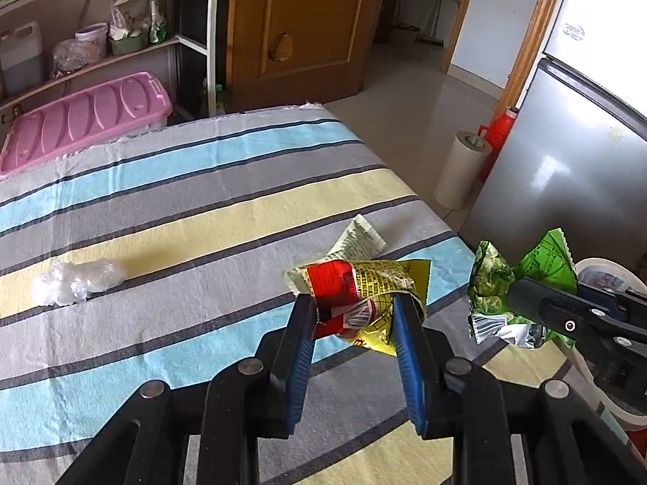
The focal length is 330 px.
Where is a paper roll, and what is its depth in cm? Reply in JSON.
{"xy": [468, 150], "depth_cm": 98.5}
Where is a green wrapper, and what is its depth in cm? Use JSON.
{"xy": [547, 264], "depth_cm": 14.6}
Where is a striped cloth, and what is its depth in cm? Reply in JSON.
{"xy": [205, 208], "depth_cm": 25.5}
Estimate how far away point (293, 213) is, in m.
0.27
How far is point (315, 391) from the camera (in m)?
0.17
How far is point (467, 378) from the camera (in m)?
0.07
